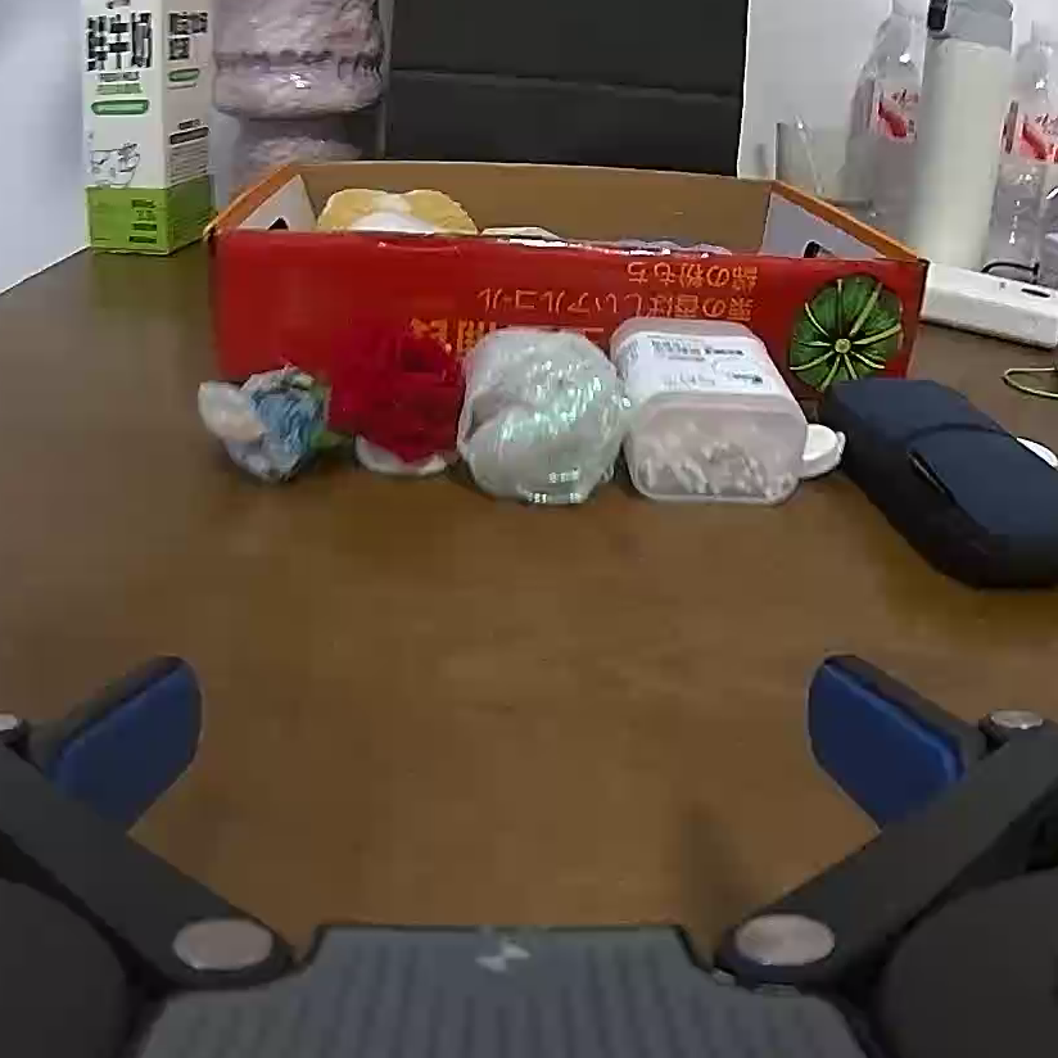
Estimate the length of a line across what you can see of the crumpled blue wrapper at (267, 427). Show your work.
Actual span ≈ 4.2 cm
Edges: (212, 437), (325, 417)
Span in the image = sqrt((325 - 212)^2 + (437 - 417)^2) = 115 px
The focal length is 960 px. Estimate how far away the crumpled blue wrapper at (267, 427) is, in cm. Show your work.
Distance from the camera = focal length * actual span / span in the image = 960 * 4.2 / 115 = 35.1 cm
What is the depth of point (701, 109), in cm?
64.1
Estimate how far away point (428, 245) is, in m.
0.402
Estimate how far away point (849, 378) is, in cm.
43.9
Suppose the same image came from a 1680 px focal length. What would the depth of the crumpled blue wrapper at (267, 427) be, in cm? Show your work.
Distance from the camera = focal length * actual span / span in the image = 1680 * 4.2 / 115 = 61.4 cm
